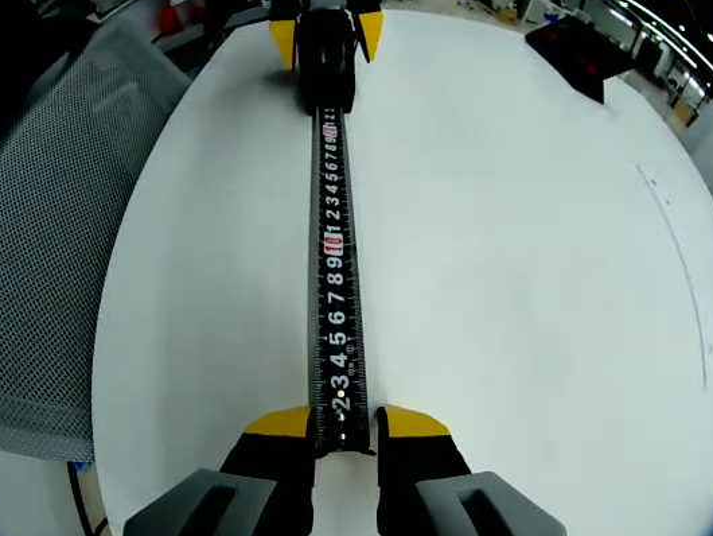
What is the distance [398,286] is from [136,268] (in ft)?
0.584

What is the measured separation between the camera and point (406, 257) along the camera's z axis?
0.525 ft

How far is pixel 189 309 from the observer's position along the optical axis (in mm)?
148

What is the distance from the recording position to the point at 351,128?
205 mm

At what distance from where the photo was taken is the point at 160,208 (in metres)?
0.178

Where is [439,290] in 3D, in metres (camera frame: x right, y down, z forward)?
(0.046, 0.012, 0.152)

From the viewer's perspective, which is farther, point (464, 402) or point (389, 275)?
point (389, 275)

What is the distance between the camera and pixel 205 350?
0.138 m

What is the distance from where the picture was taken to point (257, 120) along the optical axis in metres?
0.214

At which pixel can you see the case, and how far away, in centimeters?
(324, 47), 17.3 centimeters

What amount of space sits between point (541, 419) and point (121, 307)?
275 millimetres

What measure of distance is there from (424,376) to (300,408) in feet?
0.221

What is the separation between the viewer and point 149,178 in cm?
19.3

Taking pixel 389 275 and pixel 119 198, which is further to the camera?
pixel 119 198

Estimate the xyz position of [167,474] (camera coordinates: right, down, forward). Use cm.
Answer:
(-10.9, 12.2, 10.6)

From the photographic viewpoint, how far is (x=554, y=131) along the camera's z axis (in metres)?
0.214

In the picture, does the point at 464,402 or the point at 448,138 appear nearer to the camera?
the point at 464,402

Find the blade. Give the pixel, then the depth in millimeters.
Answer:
(334, 261), 152 millimeters

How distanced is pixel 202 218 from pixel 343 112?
0.140 meters
